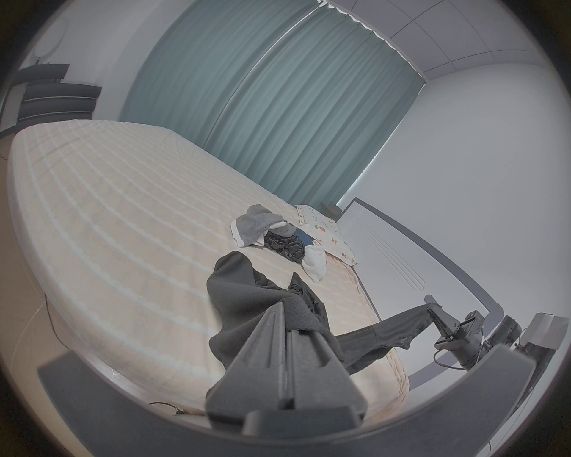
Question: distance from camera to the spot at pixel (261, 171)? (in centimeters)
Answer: 169.8 cm.

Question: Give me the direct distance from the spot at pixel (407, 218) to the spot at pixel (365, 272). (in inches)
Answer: 17.2 in.

